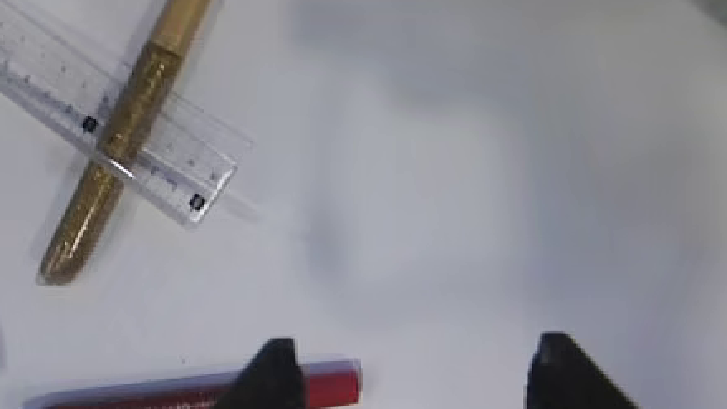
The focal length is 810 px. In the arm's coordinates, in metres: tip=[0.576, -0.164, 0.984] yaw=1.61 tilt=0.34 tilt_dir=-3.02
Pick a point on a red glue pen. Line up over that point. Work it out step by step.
Red glue pen: pixel (184, 403)
Going straight down, the gripper lands at: (417, 211)
Offset right in the picture ≈ -0.087 m
Offset up in the picture ≈ -0.070 m
Picture right, in the arm's axes = (cos(yaw), sin(yaw)) = (cos(1.61), sin(1.61)) = (-0.039, 0.999)
Picture up, in the arm's axes = (-sin(yaw), cos(yaw)) = (-0.999, -0.039)
Move = offset right × picture right + offset up × picture up = -0.087 × (-0.039, 0.999) + (-0.070) × (-0.999, -0.039) = (0.073, -0.084) m
New position = tip + move = (0.576, -0.164) + (0.073, -0.084) = (0.649, -0.248) m
Distance to move = √(0.073² + (-0.084)²) = 0.111 m
Already lined up (within 0.02 m)? 0.111 ≥ 0.02, so no
